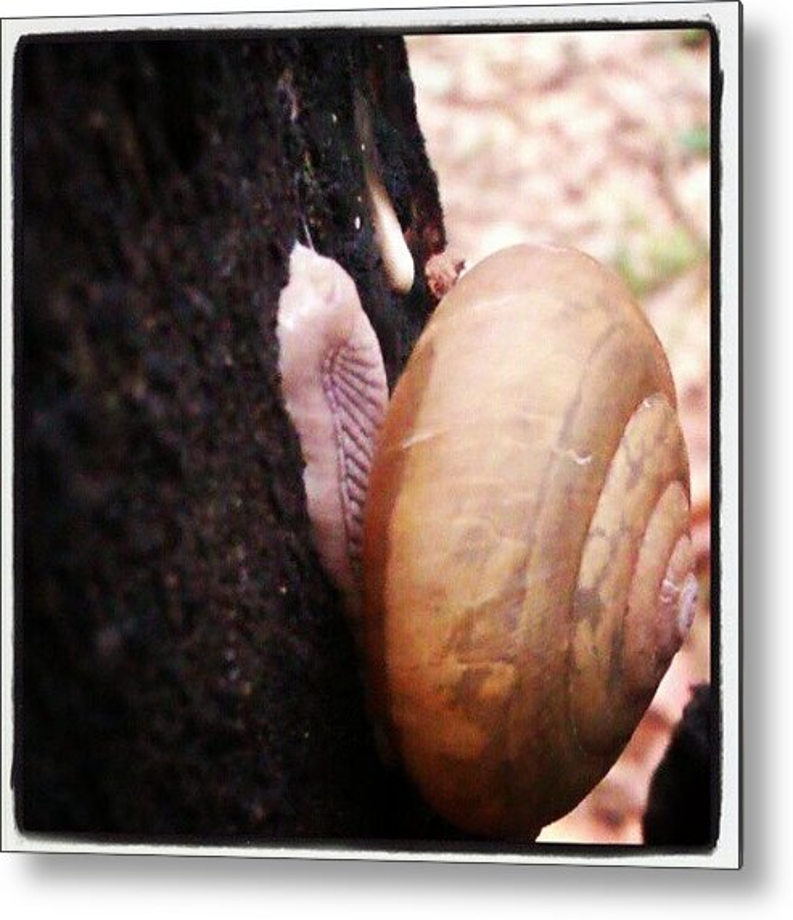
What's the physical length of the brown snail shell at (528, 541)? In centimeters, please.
Somewhere around 2.9 centimeters.
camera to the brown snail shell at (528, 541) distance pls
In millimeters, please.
The brown snail shell at (528, 541) sits about 117 millimeters away.
